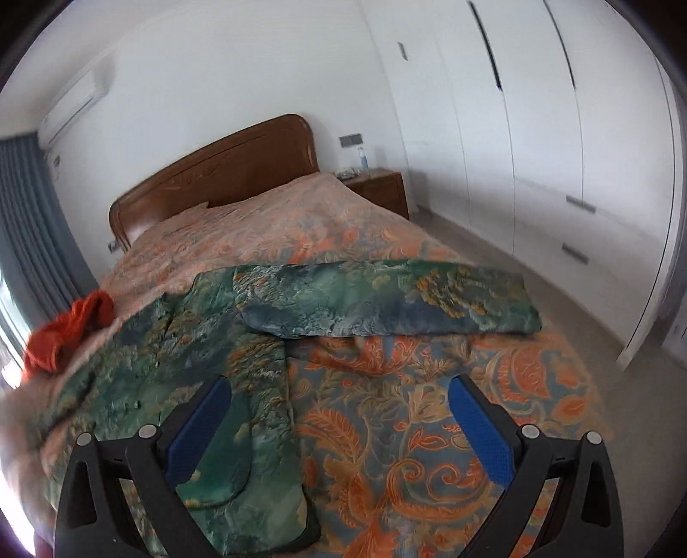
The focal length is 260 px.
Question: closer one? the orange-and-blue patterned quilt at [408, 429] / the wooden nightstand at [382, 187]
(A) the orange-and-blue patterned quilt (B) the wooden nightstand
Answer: (A)

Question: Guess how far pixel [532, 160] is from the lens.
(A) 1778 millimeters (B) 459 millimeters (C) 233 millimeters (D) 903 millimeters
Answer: (D)

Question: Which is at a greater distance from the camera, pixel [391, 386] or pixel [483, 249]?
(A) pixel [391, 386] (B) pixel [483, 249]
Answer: (B)

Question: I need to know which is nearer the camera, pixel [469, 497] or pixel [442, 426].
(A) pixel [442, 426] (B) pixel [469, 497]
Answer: (B)

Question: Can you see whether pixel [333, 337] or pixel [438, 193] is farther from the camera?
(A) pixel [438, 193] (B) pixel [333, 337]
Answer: (A)

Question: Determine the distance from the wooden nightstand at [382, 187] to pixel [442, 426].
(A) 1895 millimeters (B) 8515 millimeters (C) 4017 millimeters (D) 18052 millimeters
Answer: (A)

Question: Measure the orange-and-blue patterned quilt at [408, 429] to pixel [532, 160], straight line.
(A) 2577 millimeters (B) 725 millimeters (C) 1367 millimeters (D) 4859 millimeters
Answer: (C)

